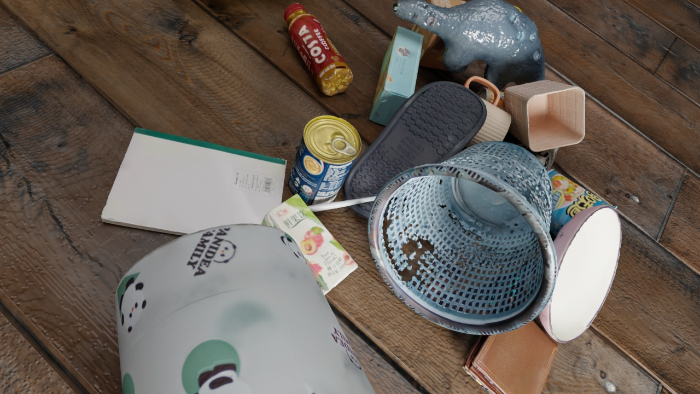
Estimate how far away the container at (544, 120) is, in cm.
80.9
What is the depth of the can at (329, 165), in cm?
67.3
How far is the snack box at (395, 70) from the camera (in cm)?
84.4
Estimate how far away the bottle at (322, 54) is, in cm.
83.7
